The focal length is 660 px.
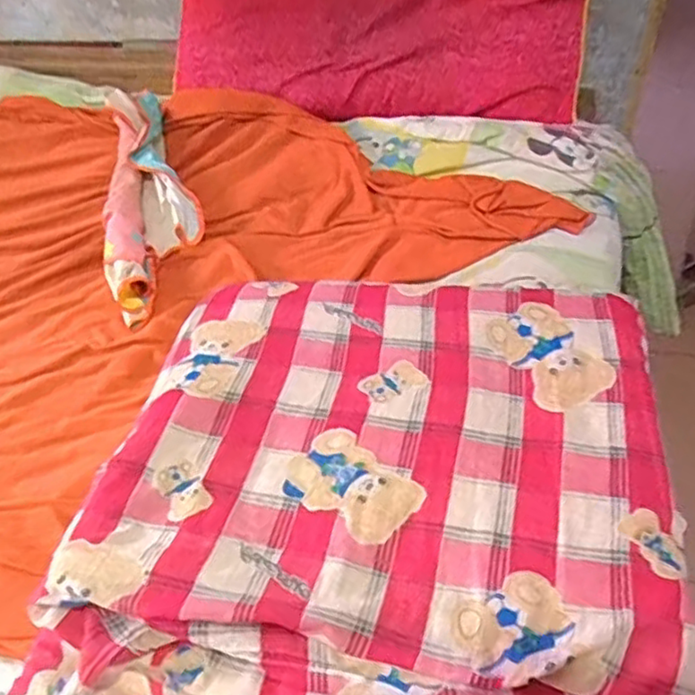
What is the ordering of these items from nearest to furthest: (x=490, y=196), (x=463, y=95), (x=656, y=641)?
(x=656, y=641), (x=490, y=196), (x=463, y=95)

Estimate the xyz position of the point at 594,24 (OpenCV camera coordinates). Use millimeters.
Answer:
(424, -555, 1131)

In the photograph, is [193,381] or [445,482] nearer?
[445,482]

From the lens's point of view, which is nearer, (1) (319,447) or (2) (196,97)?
(1) (319,447)

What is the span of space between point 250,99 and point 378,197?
0.31 meters

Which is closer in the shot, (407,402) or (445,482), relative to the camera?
(445,482)

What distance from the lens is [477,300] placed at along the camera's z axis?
69.4cm

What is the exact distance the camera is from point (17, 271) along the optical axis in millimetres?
990

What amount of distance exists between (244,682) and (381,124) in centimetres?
91.1

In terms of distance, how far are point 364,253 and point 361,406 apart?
0.37 meters

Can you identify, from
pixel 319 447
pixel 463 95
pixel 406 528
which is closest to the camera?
pixel 406 528

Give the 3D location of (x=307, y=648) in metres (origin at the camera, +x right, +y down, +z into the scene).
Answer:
(-0.029, 0.219, 0.478)

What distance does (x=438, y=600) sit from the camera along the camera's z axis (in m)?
0.50

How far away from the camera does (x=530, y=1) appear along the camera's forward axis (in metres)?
1.07

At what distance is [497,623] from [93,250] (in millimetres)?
812

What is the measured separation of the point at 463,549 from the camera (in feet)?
1.71

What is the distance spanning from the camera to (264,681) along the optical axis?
481 mm

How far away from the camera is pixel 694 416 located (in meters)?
1.57

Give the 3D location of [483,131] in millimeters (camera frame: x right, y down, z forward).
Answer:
(217, -347, 1054)

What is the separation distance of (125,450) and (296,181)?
1.987 ft

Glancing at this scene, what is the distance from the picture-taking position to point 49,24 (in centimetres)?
143.3

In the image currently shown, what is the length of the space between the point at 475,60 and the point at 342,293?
1.937ft

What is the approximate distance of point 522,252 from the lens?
2.944ft
